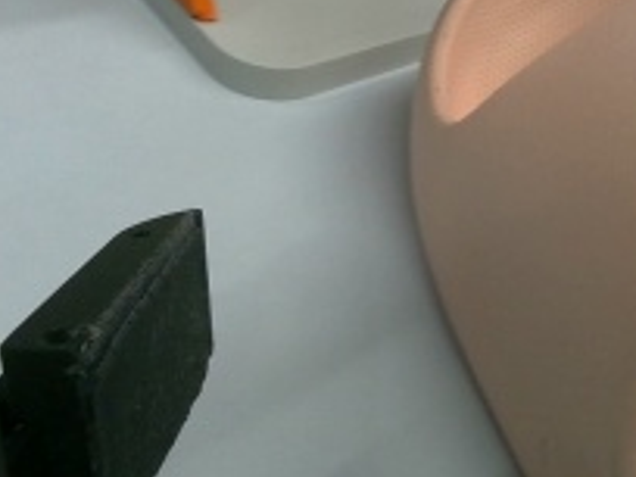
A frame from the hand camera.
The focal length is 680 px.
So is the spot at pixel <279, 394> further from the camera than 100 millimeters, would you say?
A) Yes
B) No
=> A)
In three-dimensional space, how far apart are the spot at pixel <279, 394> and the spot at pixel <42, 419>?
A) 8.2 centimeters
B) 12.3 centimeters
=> A)
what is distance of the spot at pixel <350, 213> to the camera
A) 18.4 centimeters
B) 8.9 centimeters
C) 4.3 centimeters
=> A)
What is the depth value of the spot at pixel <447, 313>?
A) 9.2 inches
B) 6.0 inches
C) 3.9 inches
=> B)
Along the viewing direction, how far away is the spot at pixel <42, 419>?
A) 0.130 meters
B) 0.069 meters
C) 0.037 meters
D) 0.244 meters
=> B)
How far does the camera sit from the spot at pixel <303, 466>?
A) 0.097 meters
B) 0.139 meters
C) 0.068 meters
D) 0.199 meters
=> B)
